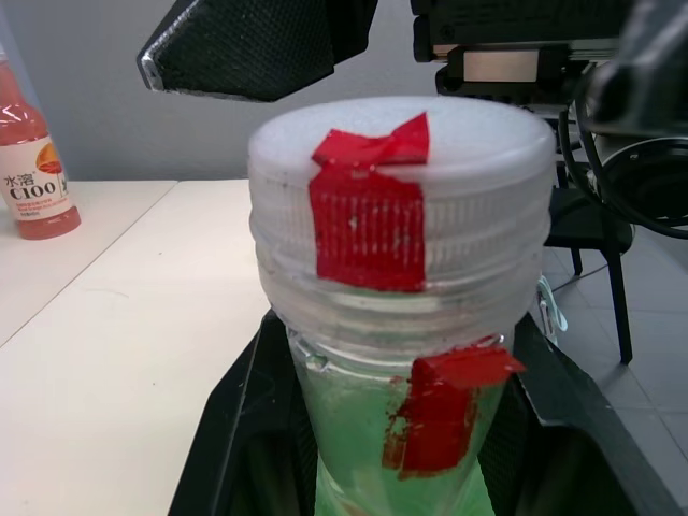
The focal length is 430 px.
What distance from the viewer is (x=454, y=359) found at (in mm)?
56

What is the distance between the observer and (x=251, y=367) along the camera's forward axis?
2.55 inches

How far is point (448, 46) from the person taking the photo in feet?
0.335

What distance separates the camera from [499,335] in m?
0.060

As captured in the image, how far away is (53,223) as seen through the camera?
469 mm

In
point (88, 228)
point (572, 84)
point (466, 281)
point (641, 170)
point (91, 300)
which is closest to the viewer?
point (466, 281)

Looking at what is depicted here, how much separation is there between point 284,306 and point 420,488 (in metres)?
0.035

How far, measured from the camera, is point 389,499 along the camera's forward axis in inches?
2.62

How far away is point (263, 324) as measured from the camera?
7.3 centimetres

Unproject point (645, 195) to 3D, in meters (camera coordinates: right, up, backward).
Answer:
(0.154, 0.031, -0.213)

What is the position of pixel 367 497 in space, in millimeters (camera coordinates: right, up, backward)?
(4, -39, -68)

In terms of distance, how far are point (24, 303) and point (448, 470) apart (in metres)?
0.419

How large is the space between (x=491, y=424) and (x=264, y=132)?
56 mm

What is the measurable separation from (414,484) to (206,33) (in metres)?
0.076

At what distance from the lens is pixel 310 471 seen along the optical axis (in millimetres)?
65

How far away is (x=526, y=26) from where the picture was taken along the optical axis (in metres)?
0.090

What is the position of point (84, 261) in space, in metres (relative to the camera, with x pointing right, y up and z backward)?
(-0.258, -0.005, -0.427)

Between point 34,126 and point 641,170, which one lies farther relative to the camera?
point 34,126

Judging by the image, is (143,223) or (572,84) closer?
(572,84)

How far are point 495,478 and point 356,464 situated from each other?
0.022 m

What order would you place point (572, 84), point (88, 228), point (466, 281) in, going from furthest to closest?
1. point (88, 228)
2. point (572, 84)
3. point (466, 281)

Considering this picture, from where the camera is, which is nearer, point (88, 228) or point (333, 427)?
point (333, 427)

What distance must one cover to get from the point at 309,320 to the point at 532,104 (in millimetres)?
81
